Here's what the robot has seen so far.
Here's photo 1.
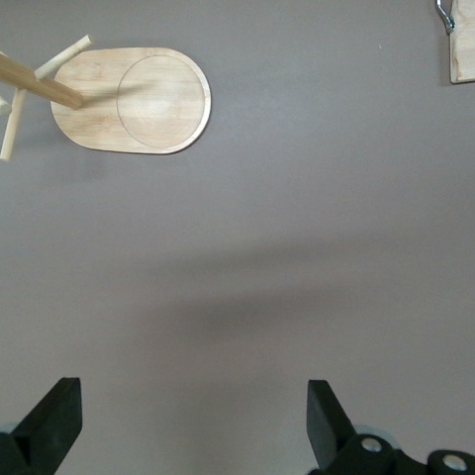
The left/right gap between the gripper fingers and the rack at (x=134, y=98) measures 105 mm to the left.
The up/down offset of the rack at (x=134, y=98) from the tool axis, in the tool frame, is 223 mm up.
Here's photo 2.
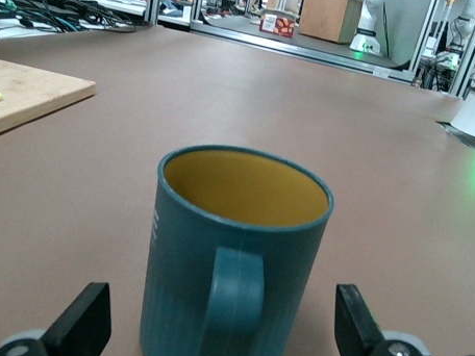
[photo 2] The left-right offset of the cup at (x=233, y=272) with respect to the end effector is 5 mm to the right.
